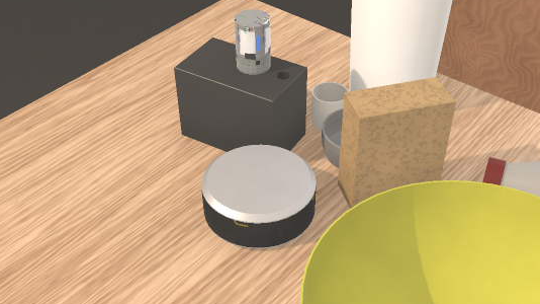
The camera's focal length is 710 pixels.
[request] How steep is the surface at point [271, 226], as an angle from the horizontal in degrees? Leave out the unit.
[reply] 89
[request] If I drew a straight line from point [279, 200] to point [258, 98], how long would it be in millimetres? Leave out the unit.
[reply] 87
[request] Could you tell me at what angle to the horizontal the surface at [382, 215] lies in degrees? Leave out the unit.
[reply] 77
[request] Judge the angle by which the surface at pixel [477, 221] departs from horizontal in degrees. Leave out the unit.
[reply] 69
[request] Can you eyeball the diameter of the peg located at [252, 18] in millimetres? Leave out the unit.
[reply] 28
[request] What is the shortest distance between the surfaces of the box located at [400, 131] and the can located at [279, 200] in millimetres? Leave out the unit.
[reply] 25
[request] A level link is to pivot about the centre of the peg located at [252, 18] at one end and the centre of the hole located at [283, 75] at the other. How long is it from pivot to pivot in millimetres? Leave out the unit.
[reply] 28
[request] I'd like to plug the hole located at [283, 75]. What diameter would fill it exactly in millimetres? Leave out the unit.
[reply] 11
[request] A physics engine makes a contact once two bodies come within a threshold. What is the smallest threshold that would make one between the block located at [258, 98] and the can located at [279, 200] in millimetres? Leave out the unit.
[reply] 7
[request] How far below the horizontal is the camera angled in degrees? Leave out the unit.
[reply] 40
